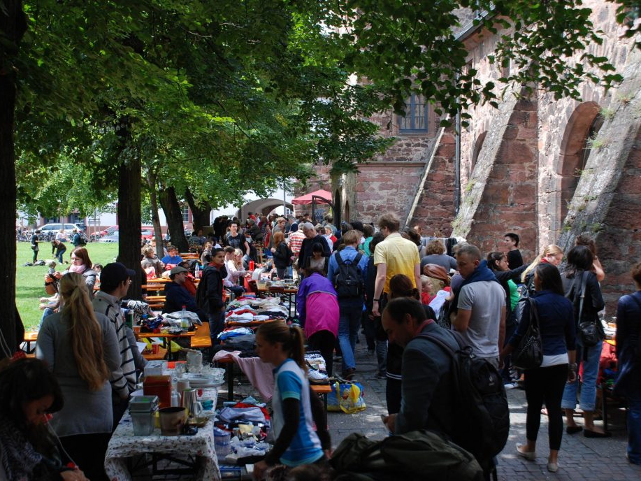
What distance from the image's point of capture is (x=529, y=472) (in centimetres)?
621

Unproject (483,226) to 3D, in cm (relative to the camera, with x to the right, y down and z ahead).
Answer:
(364, -32, 1650)

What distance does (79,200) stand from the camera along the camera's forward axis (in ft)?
118

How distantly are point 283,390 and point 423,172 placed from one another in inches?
896

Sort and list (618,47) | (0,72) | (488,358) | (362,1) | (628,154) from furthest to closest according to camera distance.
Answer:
(618,47), (628,154), (362,1), (488,358), (0,72)

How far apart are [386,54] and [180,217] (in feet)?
81.8

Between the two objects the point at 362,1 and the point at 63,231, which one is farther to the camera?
the point at 63,231

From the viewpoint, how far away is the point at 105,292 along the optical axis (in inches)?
211

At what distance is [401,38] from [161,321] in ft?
14.5

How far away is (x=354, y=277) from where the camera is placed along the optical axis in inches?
379

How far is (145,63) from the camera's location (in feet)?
25.9

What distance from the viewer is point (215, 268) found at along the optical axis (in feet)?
34.3

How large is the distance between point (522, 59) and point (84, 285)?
5.63 m

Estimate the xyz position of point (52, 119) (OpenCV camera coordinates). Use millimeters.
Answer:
(-3856, -1732, 10672)

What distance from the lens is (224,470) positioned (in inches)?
220

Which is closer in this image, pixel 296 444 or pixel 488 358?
pixel 296 444

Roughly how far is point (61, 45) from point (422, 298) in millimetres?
4878

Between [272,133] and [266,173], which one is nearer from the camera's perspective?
[266,173]

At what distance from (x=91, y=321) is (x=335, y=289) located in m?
5.29

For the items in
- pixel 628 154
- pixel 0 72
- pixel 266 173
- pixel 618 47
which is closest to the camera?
pixel 0 72

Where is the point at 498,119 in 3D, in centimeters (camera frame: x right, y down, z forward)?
(416, -281, 1721)

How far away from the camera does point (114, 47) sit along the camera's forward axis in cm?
711

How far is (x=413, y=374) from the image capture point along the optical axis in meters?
3.90
